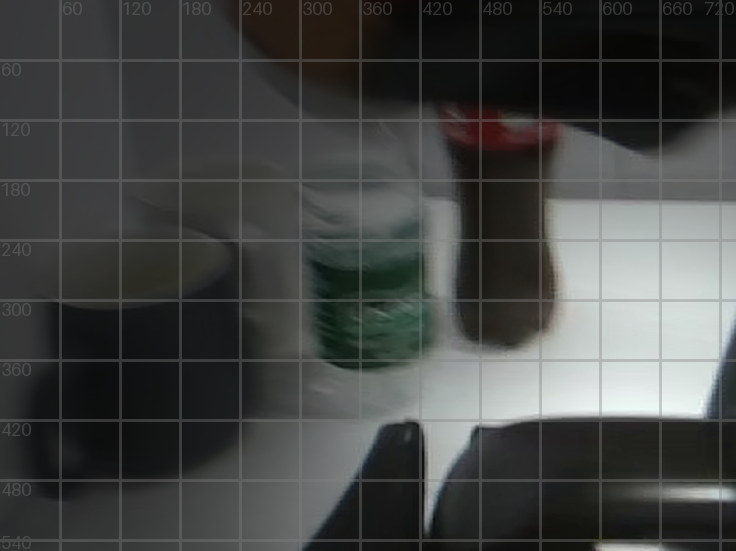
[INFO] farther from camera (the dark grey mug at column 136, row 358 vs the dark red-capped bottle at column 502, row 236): the dark red-capped bottle
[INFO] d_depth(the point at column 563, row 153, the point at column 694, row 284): 153 mm
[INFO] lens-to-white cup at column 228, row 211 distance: 422 mm
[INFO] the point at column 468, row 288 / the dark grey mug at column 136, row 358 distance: 175 mm
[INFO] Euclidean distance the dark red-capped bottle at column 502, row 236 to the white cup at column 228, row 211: 137 mm
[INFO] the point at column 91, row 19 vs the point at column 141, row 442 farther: the point at column 91, row 19
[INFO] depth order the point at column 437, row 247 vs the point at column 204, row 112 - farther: the point at column 204, row 112
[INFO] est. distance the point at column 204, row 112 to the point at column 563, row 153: 284 mm
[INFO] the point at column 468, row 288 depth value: 438 mm
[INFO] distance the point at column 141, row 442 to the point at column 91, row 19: 395 mm
